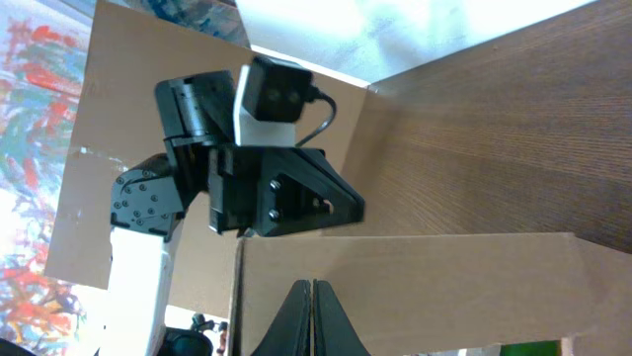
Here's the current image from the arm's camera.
Operator: How much is the distance from the point at <132, 180> to the point at <574, 37> in millimetres?
Robot: 416
Operator: please estimate depth for the point at <170, 152>
In millimetres, please.
Robot: 301
Operator: Compute the depth of the point at <158, 122> in camera coordinates. In millimetres, please.
Robot: 848
Operator: Estimate how far from the lens the point at <626, 232> is. In millimetres, please.
Robot: 201
Operator: Given the point at <246, 223> and the point at <40, 130>, return the one closer to the camera.
Robot: point at <246, 223>
